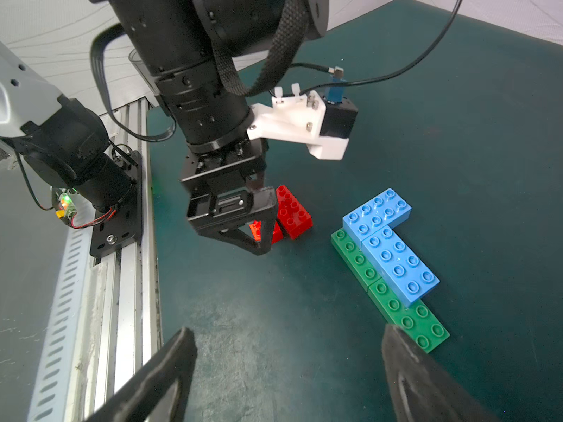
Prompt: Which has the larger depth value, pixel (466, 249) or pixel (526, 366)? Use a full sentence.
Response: Of pixel (466, 249) and pixel (526, 366), the more distant from the viewpoint is pixel (466, 249).

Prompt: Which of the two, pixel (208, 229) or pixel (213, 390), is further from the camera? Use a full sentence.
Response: Of pixel (208, 229) and pixel (213, 390), the more remote from the camera is pixel (213, 390).

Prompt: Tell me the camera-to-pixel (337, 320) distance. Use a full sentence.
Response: Measured from the camera, pixel (337, 320) is 24.1 cm away.

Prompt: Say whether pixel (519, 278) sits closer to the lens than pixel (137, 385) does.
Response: no

